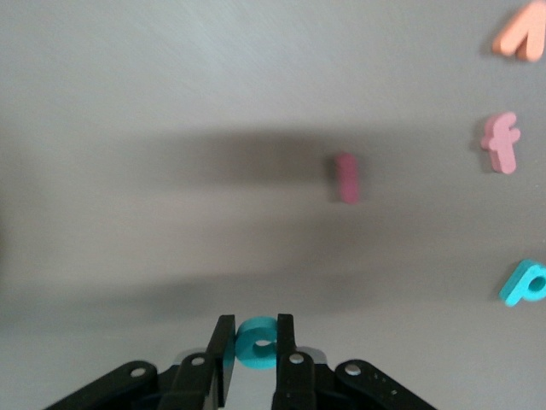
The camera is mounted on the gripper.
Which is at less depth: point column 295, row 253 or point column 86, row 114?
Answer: Point column 86, row 114
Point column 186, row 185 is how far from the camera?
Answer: Approximately 18.4 centimetres
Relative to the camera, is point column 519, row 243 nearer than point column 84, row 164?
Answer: No
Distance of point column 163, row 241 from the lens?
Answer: Approximately 19.5 centimetres
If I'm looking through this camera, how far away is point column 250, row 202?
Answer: Approximately 18.9 centimetres
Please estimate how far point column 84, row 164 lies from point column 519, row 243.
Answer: Approximately 26.2 centimetres
